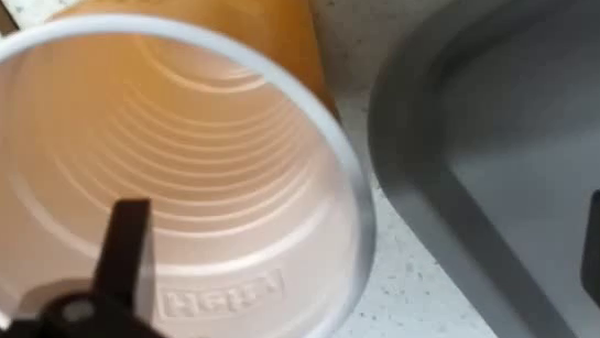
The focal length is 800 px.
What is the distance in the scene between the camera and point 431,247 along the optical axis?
289 mm

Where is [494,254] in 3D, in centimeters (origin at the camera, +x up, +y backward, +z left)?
(-3.0, -29.9, -6.9)

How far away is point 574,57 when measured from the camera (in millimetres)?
259

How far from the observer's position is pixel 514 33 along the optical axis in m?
0.254

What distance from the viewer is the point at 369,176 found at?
285mm

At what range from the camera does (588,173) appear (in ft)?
0.923

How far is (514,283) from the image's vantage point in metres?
0.306

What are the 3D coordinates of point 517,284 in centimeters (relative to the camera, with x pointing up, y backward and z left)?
(-4.2, -30.6, -7.9)

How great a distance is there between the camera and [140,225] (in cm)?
13.8

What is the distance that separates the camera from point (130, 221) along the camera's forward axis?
0.141 m

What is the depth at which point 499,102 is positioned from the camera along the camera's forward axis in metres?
0.268
